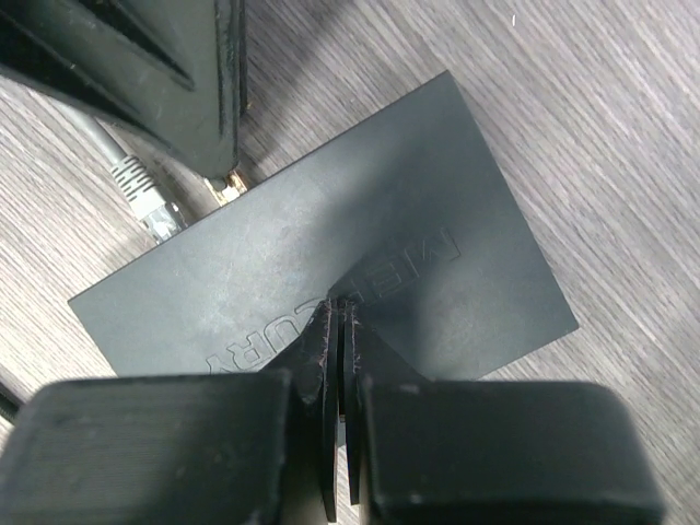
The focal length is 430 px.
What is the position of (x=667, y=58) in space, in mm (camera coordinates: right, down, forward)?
(116, -74, 155)

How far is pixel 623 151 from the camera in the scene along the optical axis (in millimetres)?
162

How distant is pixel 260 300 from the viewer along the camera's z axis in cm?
15.3

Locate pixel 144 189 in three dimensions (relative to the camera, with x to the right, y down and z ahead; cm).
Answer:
(-7.7, -2.7, 15.8)

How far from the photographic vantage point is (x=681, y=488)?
0.185m

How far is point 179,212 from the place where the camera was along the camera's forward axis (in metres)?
0.165

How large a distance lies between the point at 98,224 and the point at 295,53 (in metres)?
0.106

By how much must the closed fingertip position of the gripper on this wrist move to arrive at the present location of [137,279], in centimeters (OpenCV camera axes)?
(-7.4, -1.2, 0.4)

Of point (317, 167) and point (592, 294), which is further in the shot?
point (592, 294)

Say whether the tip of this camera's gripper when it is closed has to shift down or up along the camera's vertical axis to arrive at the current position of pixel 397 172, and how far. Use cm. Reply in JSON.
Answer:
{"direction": "up", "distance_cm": 4.8}

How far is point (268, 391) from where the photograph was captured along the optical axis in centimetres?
3.7

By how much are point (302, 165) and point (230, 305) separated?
0.056 meters

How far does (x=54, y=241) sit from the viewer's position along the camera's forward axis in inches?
7.04

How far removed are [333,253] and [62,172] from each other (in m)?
0.119

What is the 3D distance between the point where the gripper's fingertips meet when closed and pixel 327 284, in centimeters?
1.1

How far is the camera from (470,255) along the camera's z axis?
0.147m

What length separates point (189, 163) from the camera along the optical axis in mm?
138

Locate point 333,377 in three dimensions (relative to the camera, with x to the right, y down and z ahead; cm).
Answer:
(-0.4, 2.4, 8.7)

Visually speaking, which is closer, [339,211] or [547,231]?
[339,211]

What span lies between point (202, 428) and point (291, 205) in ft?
0.389

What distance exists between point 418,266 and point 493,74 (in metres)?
0.078

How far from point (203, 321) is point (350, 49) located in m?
0.114

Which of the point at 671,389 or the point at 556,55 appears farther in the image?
the point at 671,389

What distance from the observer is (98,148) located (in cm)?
16.2

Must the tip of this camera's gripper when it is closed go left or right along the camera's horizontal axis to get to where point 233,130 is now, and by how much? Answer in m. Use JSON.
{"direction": "left", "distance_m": 0.033}
